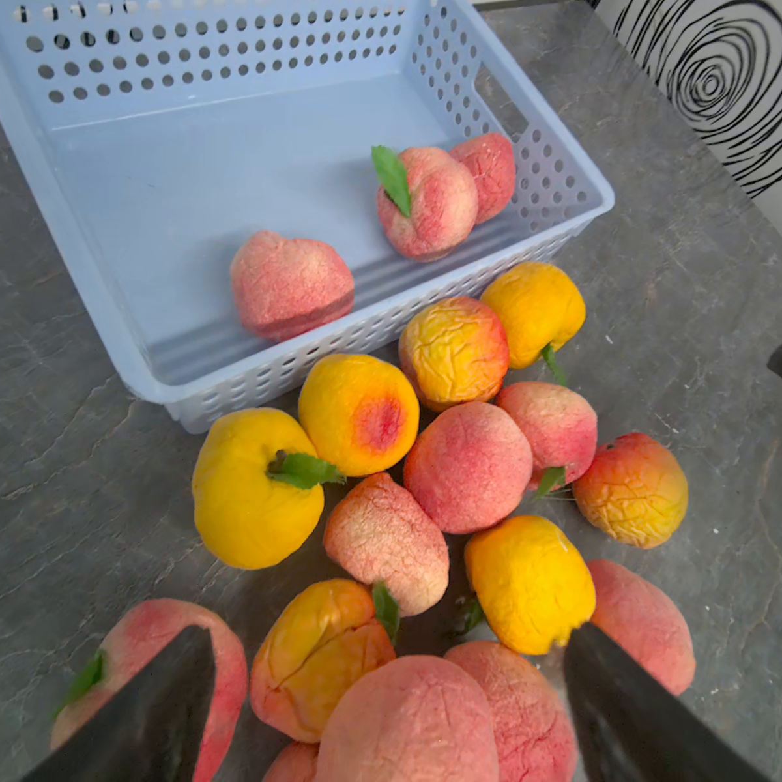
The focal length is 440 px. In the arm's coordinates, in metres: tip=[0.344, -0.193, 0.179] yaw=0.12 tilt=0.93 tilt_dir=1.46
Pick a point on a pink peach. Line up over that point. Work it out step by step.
Pink peach: at (410, 723)
Where the gripper would land: (314, 624)
Gap right in the image ~ 0.028 m
Gap up in the image ~ -0.028 m
Image right, in the arm's axes = (cos(yaw), sin(yaw)) = (cos(0.12), sin(0.12)) = (0.993, 0.120)
Image up, in the arm's axes = (-sin(yaw), cos(yaw)) = (-0.120, 0.993)
Move = gap right * image right + gap up * image up = 0.028 * (0.993, 0.120) + (-0.028) * (-0.120, 0.993) = (0.031, -0.024) m
Target = tip + move = (0.344, -0.193) + (0.031, -0.024) = (0.375, -0.217) m
Length of the move = sqrt(0.031**2 + (-0.024)**2) = 0.039 m
Lined up to begin with (within 0.02 m)? 0.039 >= 0.02, so no
